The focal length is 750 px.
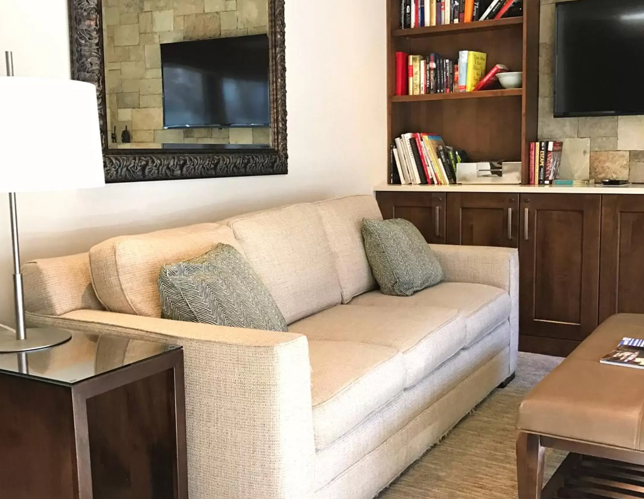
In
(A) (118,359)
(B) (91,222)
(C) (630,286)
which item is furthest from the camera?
(C) (630,286)

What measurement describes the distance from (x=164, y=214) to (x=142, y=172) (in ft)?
0.66

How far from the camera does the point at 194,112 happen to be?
294cm

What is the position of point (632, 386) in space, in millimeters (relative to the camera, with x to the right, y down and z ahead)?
(814, 360, 1929)

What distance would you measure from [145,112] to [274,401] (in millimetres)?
1417

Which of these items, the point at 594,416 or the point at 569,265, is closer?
the point at 594,416

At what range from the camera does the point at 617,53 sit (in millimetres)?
3787

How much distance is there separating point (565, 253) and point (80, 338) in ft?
8.47

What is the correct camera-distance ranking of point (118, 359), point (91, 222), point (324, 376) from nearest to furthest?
point (118, 359) < point (324, 376) < point (91, 222)

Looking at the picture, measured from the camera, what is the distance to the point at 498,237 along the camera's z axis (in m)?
3.90

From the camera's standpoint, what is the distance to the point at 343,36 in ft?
12.8

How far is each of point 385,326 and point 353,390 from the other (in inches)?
22.4

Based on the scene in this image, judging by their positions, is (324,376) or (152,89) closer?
(324,376)

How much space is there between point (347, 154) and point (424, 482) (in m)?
2.05

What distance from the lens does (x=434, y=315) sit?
2698 millimetres

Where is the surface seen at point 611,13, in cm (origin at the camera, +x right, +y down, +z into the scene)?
(149, -121, 379)

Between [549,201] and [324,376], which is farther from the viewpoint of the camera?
[549,201]

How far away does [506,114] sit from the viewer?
4235mm

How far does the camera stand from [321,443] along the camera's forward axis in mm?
1874

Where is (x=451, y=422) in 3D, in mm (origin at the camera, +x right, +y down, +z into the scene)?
(472, 633, 2710)

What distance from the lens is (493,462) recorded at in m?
2.50

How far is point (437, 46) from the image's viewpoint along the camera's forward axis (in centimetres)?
447

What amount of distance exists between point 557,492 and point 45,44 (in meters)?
2.06
